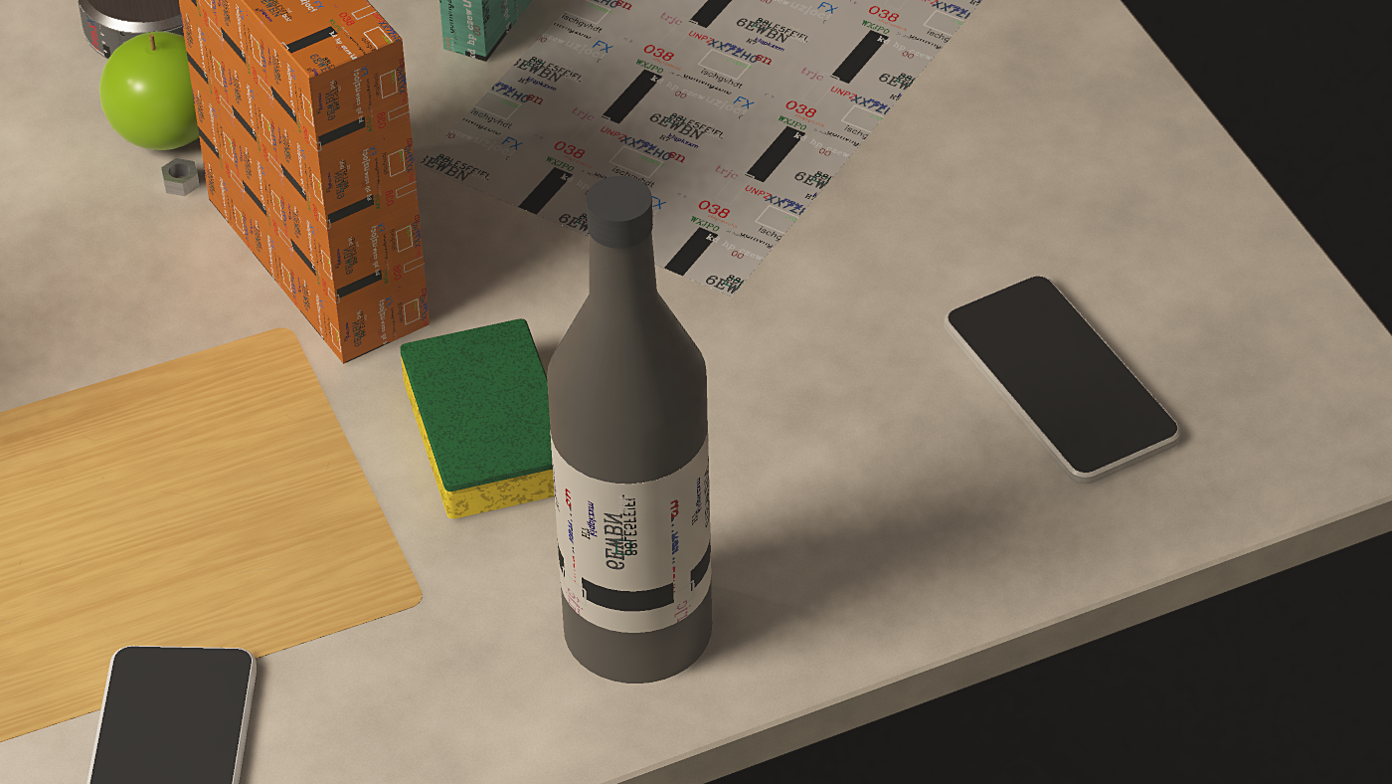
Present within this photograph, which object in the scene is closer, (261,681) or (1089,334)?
(261,681)

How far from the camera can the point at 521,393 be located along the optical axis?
2.036 m

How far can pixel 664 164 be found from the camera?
2197 millimetres

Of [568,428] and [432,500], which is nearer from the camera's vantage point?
[568,428]

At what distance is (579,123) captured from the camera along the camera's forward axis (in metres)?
2.222

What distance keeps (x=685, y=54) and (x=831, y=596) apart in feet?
1.401

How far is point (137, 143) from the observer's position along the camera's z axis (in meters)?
2.192

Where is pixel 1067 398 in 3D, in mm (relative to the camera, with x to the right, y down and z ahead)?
(199, 3, 2054)

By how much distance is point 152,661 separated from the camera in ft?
6.361

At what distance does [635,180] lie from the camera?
175.1cm

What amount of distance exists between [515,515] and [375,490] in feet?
0.253

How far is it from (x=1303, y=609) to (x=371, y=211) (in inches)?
52.93

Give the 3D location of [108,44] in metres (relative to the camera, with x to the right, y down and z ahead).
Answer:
(-0.344, -0.204, 2.252)

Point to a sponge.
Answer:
(482, 416)

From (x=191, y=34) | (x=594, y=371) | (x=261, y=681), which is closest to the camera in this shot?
(x=594, y=371)

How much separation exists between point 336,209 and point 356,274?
52mm

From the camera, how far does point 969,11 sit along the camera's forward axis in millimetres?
2284

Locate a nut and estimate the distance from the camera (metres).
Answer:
(178, 171), 2.194 metres

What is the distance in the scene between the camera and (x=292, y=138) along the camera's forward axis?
6.574 ft
